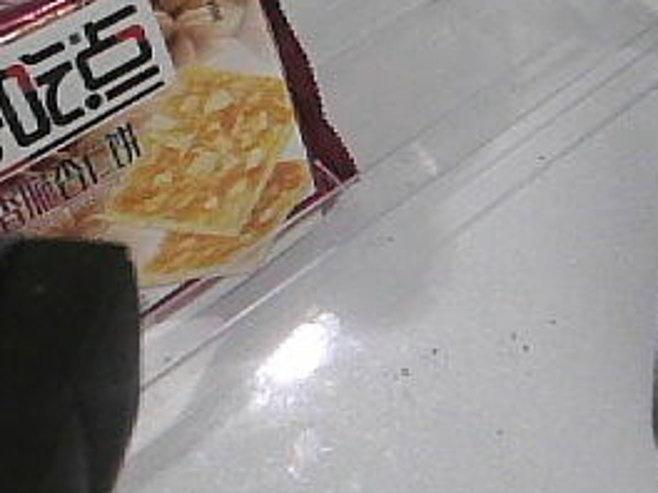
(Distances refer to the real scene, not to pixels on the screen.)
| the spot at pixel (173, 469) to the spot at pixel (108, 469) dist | 29 cm. |
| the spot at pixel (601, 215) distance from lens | 44 cm. |
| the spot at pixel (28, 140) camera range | 34 cm. |
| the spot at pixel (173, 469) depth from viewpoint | 40 cm. |
